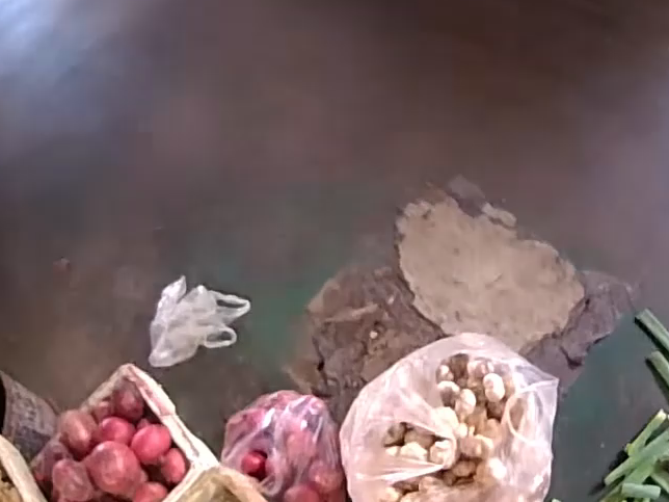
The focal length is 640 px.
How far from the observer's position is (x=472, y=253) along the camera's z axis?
4.875 ft

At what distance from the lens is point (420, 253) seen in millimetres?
1509

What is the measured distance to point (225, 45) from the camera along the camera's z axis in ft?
6.579

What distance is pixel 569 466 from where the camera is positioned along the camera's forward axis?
1.164 m

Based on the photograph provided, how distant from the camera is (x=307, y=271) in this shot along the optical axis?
1587 mm

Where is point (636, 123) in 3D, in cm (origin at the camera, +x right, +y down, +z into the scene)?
(78.4, -33.6, 151.9)

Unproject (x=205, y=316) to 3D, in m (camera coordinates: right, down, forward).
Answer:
(-0.321, 0.161, 1.557)

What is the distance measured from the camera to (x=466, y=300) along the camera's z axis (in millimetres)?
1419

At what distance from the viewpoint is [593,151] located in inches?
59.57

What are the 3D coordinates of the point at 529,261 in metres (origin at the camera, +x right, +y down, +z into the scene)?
(0.444, 0.026, 1.412)

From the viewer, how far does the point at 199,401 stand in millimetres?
1462

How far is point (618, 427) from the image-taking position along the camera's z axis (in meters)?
1.183
